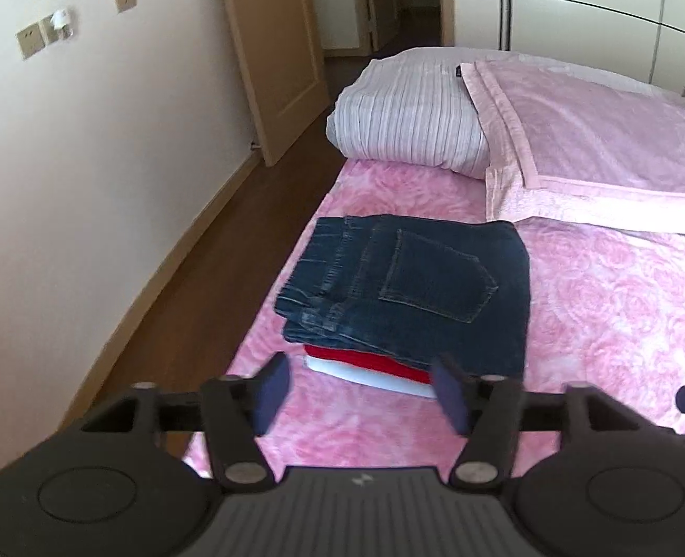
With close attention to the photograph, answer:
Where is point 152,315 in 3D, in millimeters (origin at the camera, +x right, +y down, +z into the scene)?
(-713, 139, 1358)

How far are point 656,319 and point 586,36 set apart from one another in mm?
1743

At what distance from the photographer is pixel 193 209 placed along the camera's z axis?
5.029 ft

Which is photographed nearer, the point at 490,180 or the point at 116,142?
the point at 490,180

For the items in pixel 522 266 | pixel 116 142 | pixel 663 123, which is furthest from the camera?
pixel 116 142

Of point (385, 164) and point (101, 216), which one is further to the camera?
point (101, 216)

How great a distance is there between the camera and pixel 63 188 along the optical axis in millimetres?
941

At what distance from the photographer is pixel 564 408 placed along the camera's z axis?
0.082 meters

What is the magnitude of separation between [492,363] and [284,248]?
3.770 feet

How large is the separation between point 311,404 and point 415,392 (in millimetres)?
138

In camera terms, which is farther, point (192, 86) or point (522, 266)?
point (192, 86)

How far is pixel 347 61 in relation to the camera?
2.693m

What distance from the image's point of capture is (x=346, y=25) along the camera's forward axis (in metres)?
2.531

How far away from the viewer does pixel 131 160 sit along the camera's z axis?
1.170 m

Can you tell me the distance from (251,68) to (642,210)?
1539 mm

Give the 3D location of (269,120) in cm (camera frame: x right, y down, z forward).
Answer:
(-34.7, -73.2, 171.9)

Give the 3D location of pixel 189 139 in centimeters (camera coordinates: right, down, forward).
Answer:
(-60.7, -54.1, 140.6)

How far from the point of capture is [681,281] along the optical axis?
0.548m

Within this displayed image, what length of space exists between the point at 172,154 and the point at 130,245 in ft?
1.235

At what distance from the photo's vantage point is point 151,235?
134.4 centimetres

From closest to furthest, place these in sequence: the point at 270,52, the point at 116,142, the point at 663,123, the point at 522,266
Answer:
the point at 522,266 → the point at 663,123 → the point at 116,142 → the point at 270,52

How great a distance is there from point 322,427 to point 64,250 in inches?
39.80

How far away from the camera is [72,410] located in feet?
3.496
